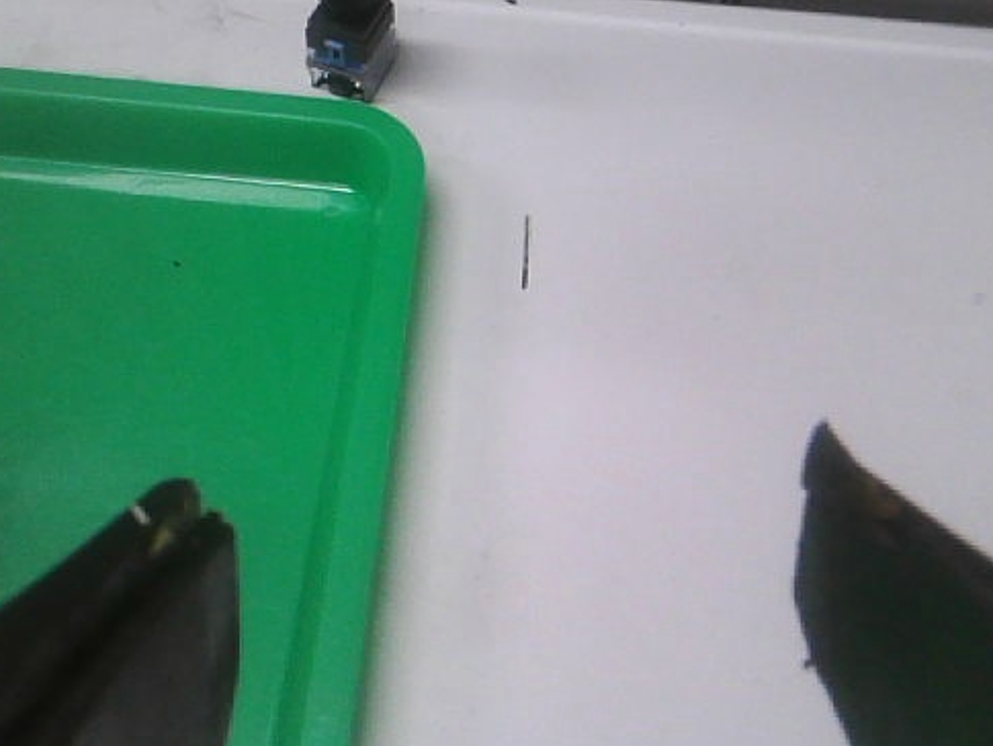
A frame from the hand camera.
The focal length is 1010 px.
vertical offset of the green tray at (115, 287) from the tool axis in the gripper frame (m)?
0.071 down

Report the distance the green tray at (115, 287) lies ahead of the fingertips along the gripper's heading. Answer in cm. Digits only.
26.0

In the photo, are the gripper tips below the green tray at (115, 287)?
yes

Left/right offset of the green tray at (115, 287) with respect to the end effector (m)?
0.147 left

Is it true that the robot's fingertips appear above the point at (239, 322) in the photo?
no

